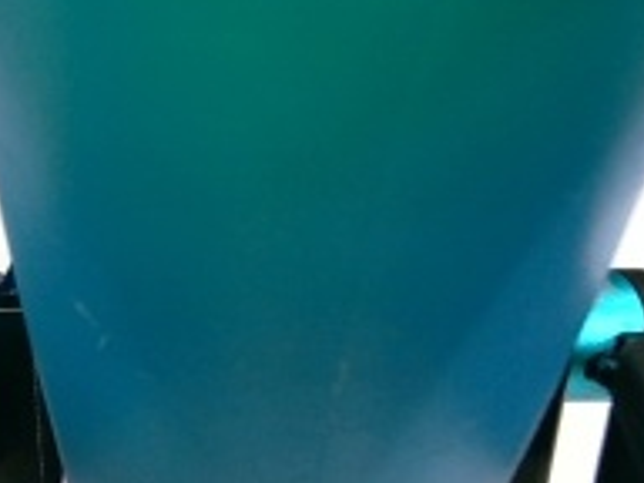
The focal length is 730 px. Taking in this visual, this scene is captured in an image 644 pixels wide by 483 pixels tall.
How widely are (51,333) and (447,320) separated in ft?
0.112

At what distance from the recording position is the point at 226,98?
0.045 metres

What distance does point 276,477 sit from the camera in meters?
0.070

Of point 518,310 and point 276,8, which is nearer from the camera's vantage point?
point 276,8

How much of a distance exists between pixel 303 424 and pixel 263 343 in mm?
11

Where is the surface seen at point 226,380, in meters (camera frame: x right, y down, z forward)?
(-0.008, 0.012, 0.061)

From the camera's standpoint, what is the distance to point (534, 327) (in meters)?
0.067

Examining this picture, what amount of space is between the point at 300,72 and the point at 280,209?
0.40 inches

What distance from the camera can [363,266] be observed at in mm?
54

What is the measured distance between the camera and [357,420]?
0.218ft

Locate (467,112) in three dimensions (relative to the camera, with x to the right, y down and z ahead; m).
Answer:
(0.009, -0.008, 0.048)

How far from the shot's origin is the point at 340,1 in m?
0.042

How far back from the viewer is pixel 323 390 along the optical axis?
2.47 inches

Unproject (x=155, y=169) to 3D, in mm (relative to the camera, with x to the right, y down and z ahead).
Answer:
(-11, -5, 48)

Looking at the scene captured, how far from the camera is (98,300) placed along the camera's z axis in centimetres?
5.8

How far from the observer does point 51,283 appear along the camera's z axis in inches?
2.34
